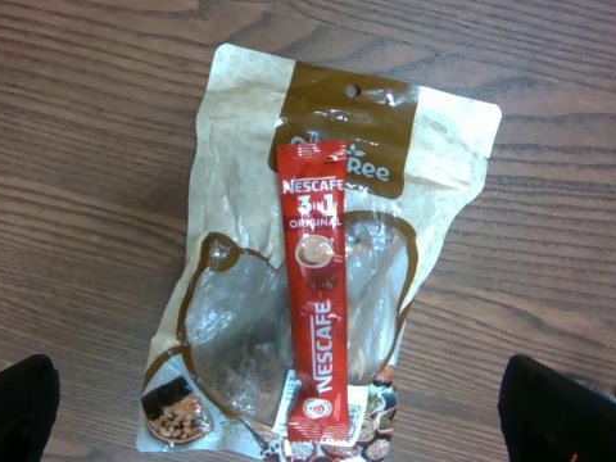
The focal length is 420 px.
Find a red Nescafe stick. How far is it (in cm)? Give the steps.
Pixel: (312, 164)
Edge pixels: (290, 292), (345, 291)
Apparent size = √((345 − 290)² + (292 − 291)²) = 55 px
Real size ≈ 2.7 cm
Depth = focal length × real size / apparent size = 420 × 2.7 / 55 = 20.6 cm
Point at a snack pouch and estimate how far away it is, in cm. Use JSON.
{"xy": [415, 132], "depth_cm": 21.7}
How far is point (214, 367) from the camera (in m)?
0.23
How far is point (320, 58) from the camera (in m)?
0.22
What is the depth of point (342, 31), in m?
0.22
